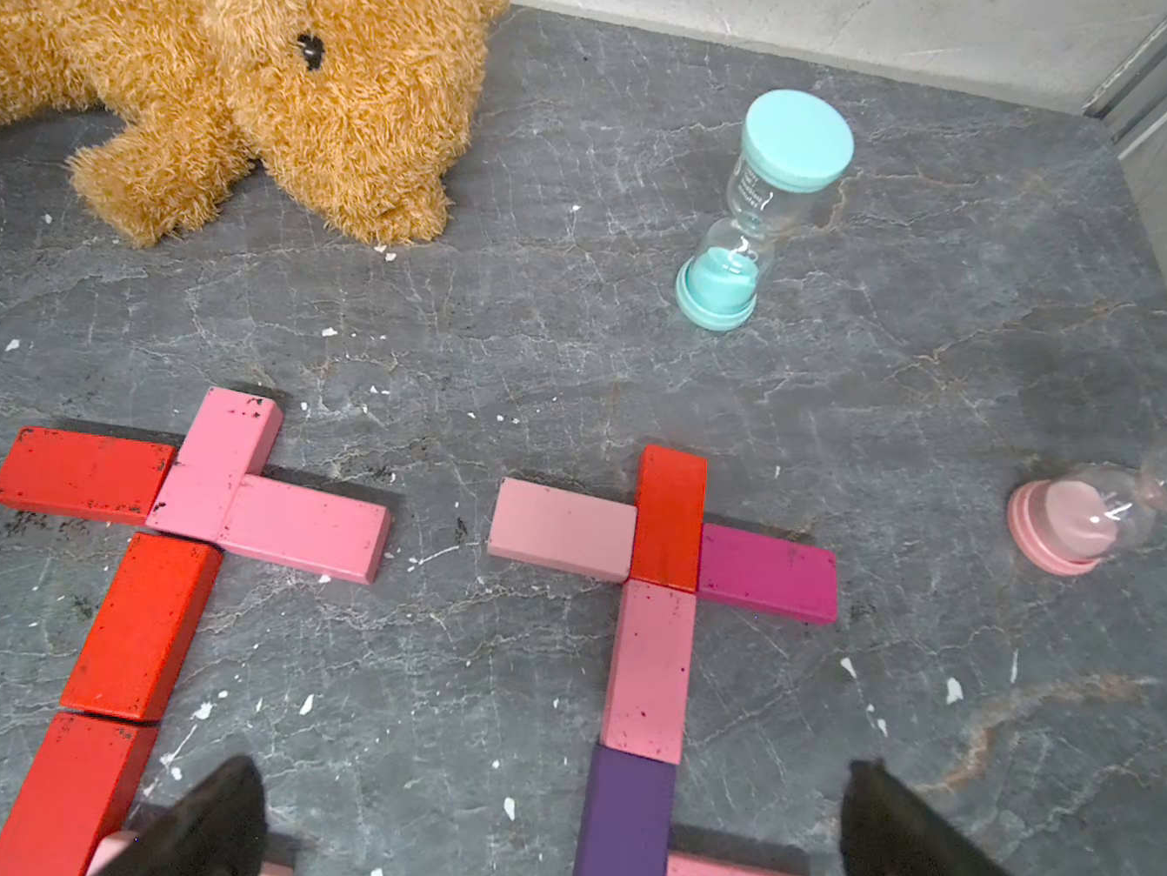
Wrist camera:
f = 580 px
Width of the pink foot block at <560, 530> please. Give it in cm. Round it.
3
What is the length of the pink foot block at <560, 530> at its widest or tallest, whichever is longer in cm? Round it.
6
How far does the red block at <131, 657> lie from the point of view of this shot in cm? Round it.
21
